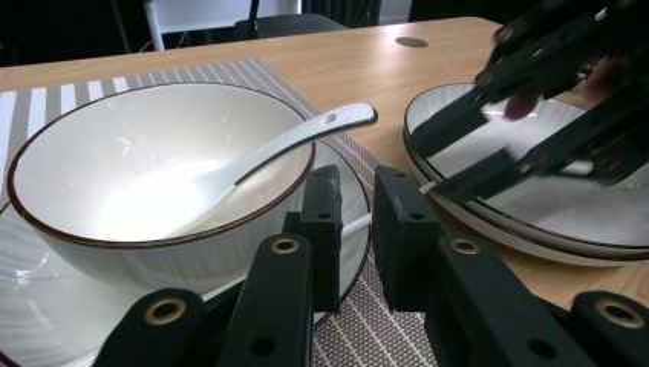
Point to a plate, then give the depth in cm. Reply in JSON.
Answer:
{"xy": [349, 179], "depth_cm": 19.6}

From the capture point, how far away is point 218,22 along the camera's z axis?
5.570ft

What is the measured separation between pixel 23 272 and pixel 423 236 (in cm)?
17.4

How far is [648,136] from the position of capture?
119 mm

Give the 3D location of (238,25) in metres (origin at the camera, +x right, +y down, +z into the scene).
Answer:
(-0.286, -0.526, 1.092)

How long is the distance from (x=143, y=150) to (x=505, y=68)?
0.182 m

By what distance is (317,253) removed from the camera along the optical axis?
0.252ft

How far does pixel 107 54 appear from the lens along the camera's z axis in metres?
1.409

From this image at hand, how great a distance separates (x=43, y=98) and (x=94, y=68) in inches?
2.94

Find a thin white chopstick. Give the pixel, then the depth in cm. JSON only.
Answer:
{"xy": [360, 224], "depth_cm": 16.6}

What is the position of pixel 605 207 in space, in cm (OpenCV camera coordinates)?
(18.9, 1.5, 22.2)

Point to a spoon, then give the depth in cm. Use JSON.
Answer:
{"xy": [283, 144], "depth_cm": 14.6}

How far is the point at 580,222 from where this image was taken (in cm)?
21.0

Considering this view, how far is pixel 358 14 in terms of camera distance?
7.721 ft

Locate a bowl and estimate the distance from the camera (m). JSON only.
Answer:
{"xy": [153, 153], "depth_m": 0.175}

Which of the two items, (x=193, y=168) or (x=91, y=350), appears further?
(x=193, y=168)

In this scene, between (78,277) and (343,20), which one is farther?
(343,20)

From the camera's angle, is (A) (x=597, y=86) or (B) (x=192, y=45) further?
(B) (x=192, y=45)

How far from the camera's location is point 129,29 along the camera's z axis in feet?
5.122

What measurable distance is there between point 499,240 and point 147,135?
19.5 centimetres

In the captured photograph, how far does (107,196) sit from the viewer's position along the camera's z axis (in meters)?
0.155
